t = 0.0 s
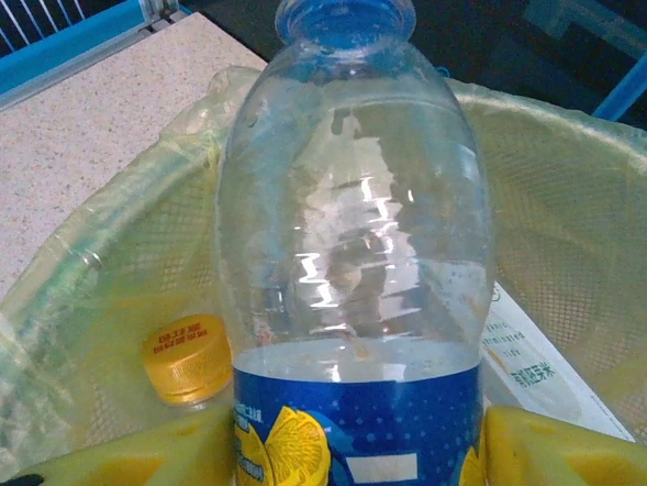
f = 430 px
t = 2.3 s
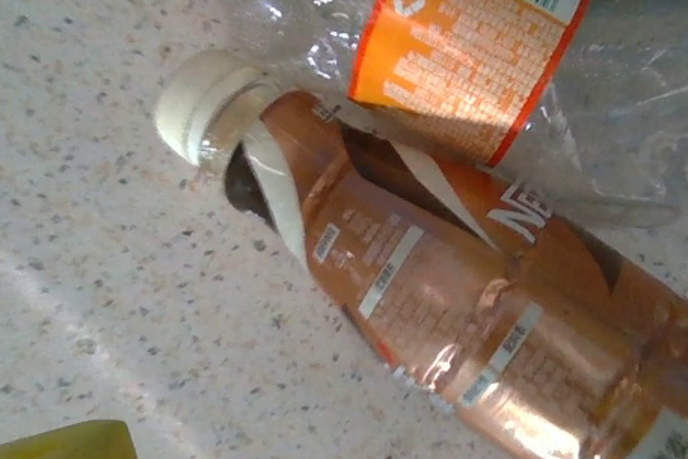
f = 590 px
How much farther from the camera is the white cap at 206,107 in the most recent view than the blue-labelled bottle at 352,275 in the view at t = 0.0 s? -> 0.072 meters
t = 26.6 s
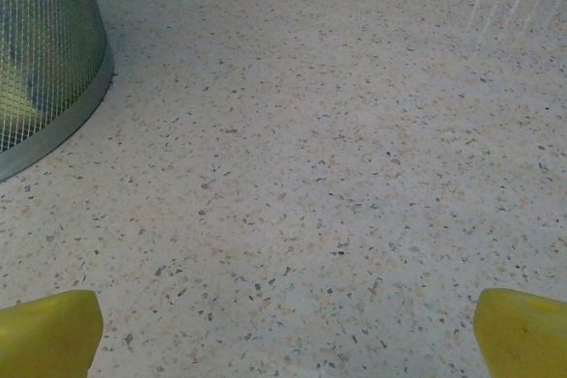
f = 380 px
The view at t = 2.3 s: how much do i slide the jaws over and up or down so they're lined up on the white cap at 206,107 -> left: 0.056 meters, then up: 0.033 meters
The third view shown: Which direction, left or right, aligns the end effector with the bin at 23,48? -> left
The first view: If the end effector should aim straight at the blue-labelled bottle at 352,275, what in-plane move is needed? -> left: 0.002 meters, then up: 0.035 meters
